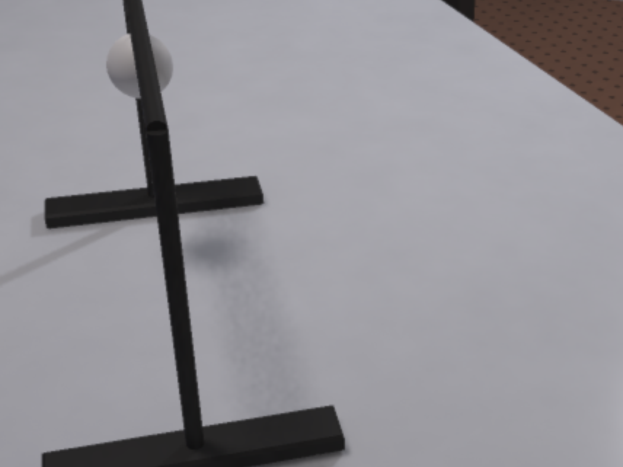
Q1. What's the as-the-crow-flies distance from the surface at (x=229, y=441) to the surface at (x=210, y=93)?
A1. 19.6 inches

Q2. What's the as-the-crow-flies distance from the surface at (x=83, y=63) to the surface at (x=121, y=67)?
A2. 16.6 inches

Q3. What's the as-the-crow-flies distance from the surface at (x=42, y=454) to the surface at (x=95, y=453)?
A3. 1.1 inches

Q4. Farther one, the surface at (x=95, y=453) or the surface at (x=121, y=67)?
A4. the surface at (x=121, y=67)

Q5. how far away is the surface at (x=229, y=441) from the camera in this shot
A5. 23.1 inches

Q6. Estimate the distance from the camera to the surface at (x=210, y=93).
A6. 40.1 inches

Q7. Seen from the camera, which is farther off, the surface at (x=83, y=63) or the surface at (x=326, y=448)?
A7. the surface at (x=83, y=63)

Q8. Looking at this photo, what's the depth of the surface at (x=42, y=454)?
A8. 23.1 inches

